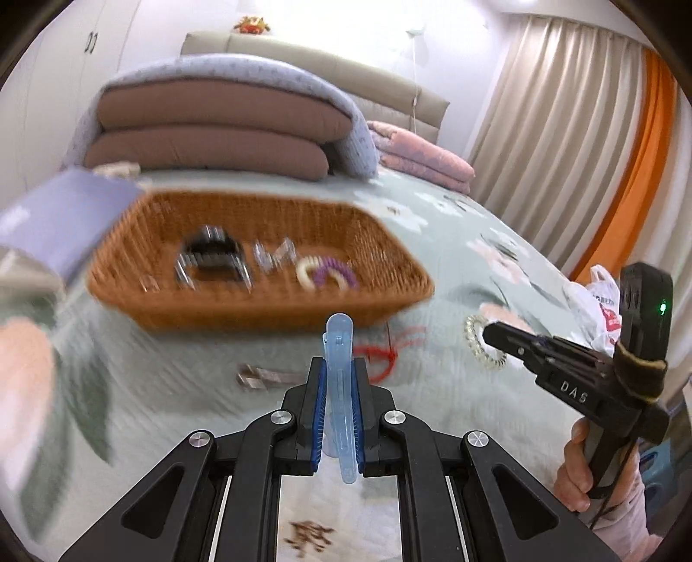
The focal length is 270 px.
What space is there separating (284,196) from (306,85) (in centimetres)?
40.5

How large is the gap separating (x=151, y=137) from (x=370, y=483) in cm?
67.5

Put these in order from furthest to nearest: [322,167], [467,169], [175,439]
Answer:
1. [467,169]
2. [322,167]
3. [175,439]

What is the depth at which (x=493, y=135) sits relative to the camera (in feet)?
5.451

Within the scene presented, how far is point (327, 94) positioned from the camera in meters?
0.507

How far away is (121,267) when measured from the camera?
16.2 cm

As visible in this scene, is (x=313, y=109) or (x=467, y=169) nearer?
(x=313, y=109)

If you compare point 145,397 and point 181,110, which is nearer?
point 145,397

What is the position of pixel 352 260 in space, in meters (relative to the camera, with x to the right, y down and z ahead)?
(0.015, -0.045, 0.332)

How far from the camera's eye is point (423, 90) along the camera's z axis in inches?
57.46

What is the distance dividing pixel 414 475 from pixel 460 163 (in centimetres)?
160.6

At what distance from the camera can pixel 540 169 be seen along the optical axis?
1.332 meters

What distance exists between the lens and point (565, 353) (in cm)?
16.5

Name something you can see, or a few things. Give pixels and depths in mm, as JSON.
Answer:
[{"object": "metal clip", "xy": [260, 376], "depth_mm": 186}, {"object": "pale blue hair clip", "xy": [342, 389], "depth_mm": 112}, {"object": "wicker basket", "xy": [268, 309], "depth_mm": 164}]

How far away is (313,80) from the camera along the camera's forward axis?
1.544 feet

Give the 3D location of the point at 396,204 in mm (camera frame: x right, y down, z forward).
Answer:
(148, -240, 665)

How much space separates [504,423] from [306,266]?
26.0 cm

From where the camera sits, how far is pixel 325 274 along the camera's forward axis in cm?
24.5
